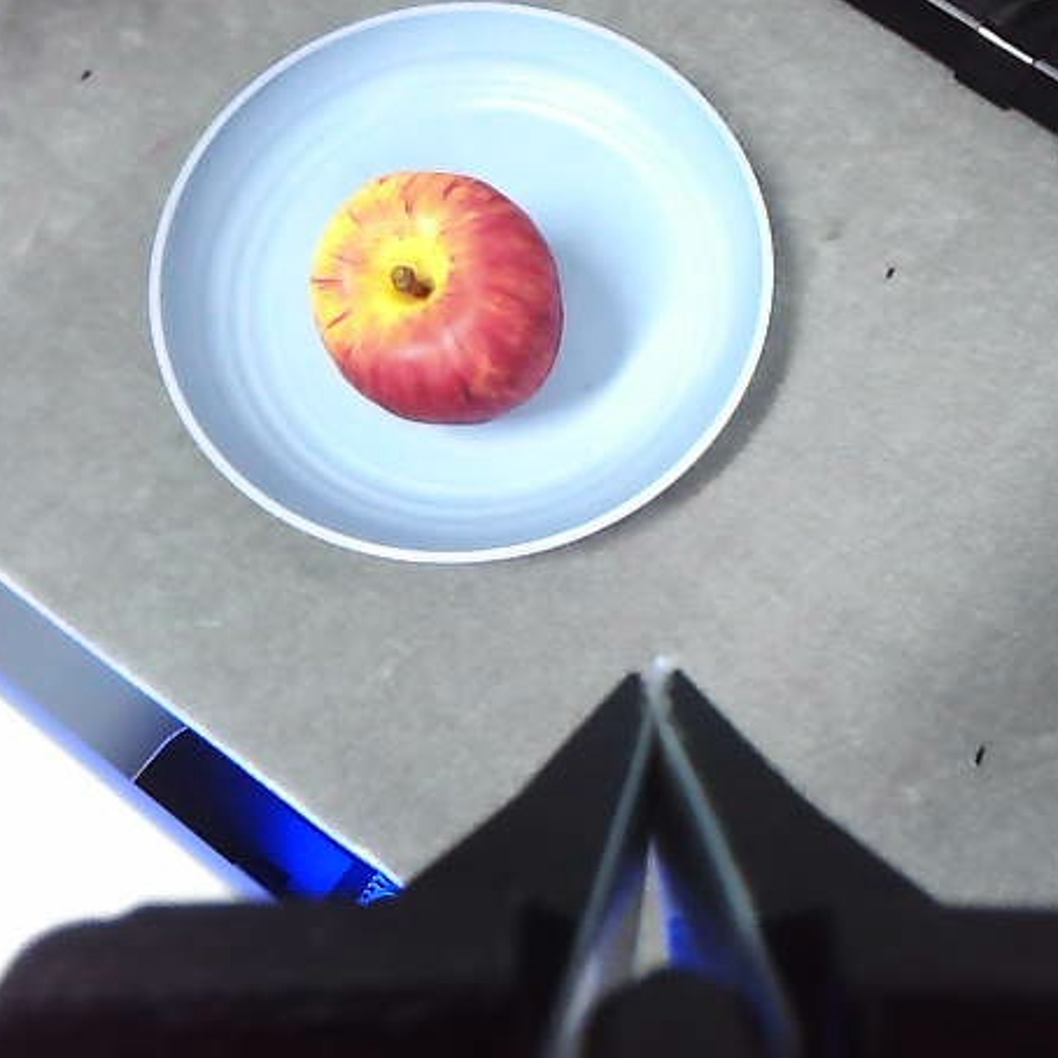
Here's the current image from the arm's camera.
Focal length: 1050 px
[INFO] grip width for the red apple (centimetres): 7
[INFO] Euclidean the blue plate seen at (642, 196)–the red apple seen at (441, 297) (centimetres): 11
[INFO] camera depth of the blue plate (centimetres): 38
